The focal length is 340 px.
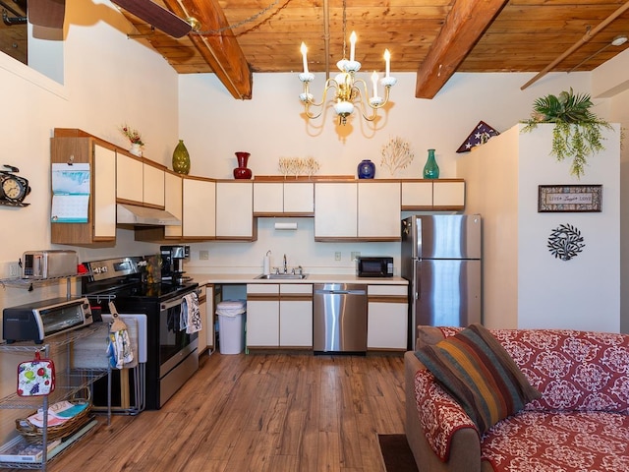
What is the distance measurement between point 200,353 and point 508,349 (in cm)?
297

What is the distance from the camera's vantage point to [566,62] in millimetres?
4074

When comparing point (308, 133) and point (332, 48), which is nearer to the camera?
point (332, 48)

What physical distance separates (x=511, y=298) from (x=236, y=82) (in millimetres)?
3616

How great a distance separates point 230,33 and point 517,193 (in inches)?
121

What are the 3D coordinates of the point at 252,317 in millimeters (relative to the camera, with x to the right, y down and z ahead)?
(-719, 935, 3971)

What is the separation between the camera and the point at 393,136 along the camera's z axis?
4480 millimetres

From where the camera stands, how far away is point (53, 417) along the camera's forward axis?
2248 mm

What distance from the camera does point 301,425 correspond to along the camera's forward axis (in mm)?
2541

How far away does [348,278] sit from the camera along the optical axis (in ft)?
13.5

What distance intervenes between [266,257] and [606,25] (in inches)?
161

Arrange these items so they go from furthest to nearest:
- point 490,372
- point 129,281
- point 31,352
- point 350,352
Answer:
point 350,352
point 129,281
point 31,352
point 490,372

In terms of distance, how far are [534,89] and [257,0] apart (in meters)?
3.58

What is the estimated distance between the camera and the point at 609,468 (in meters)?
1.38

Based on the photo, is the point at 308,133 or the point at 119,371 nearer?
the point at 119,371

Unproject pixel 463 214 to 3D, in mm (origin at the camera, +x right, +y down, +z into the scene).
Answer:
(1711, -243, 3959)

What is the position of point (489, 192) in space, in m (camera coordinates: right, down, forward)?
(1.78, -0.44, 3.49)

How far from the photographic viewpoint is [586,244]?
2889 mm

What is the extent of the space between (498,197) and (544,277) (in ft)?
2.75

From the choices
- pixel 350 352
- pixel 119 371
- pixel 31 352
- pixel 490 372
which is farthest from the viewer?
pixel 350 352

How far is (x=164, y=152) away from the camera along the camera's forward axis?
421 cm

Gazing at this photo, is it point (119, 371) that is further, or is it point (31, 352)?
point (119, 371)

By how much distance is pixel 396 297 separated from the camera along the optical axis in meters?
3.92
